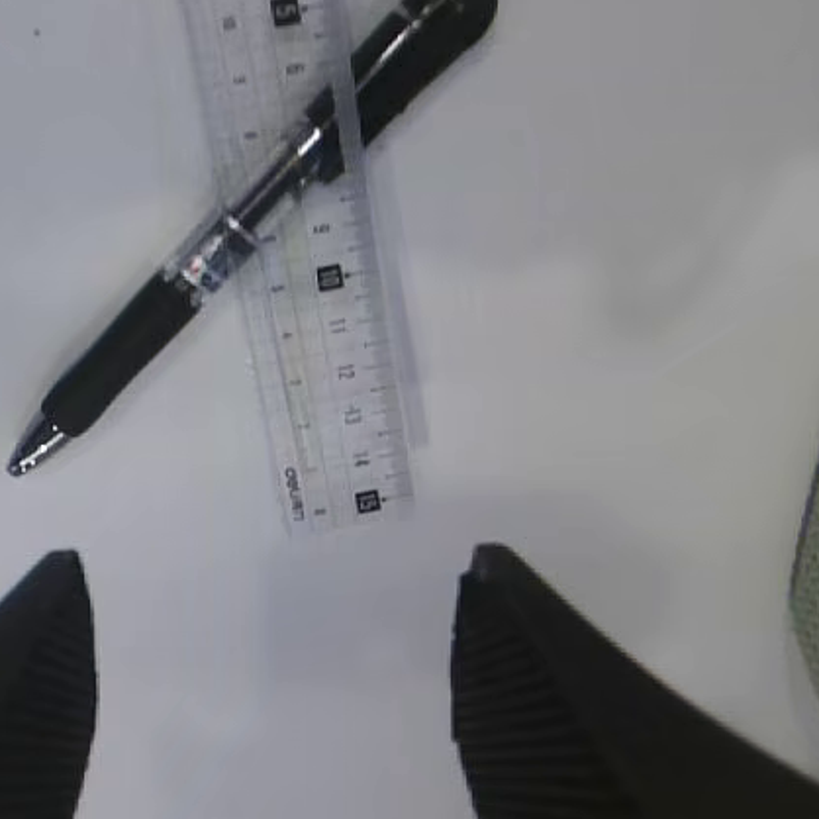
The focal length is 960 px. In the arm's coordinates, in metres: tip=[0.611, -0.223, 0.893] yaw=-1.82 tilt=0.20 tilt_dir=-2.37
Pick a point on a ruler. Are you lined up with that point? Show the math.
Ruler: at (261, 0)
Spot straight below the gripper: (188, 286)
Offset right in the image ≈ 0.017 m
Offset up in the image ≈ 0.052 m
Image right, in the arm's axes = (cos(yaw), sin(yaw)) = (cos(-1.82), sin(-1.82)) = (-0.247, -0.969)
Image up, in the arm's axes = (-sin(yaw), cos(yaw)) = (0.969, -0.247)
Move = offset right × image right + offset up × image up = 0.017 × (-0.247, -0.969) + 0.052 × (0.969, -0.247) = (0.046, -0.029) m
Target = tip + move = (0.611, -0.223) + (0.046, -0.029) = (0.657, -0.252) m
Length of the move = √(0.046² + (-0.029)²) = 0.054 m
Lined up (within 0.02 m)? 0.054 ≥ 0.02, so no
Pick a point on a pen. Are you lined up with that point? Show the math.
Pen: at (443, 14)
Spot straight below the gripper: (188, 286)
Offset right in the image ≈ 0.050 m
Offset up in the image ≈ 0.050 m
Image right, in the arm's axes = (cos(yaw), sin(yaw)) = (cos(-1.82), sin(-1.82)) = (-0.247, -0.969)
Image up, in the arm's axes = (-sin(yaw), cos(yaw)) = (0.969, -0.247)
Move = offset right × image right + offset up × image up = 0.050 × (-0.247, -0.969) + 0.050 × (0.969, -0.247) = (0.036, -0.061) m
Target = tip + move = (0.611, -0.223) + (0.036, -0.061) = (0.647, -0.284) m
Length of the move = √(0.036² + (-0.061)²) = 0.071 m
Lined up (within 0.02 m)? 0.071 ≥ 0.02, so no
